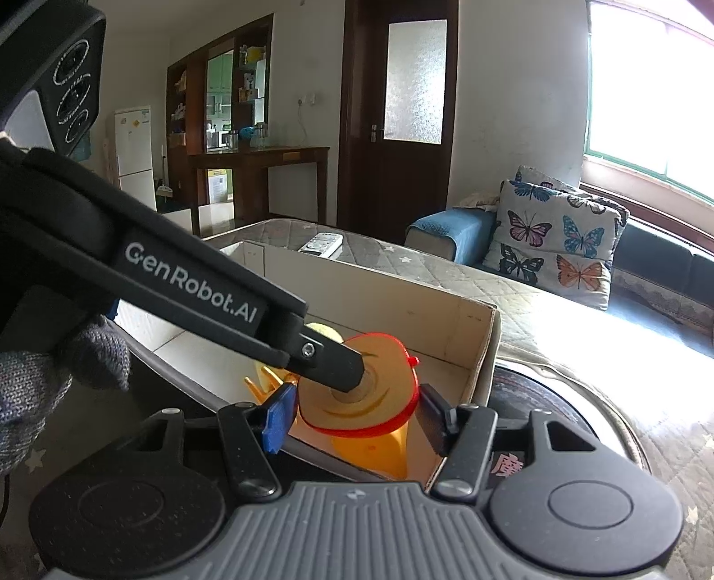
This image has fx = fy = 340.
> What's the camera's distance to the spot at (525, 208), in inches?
54.3 inches
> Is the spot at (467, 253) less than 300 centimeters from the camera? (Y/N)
Y
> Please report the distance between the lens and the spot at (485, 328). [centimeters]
26.3 centimeters
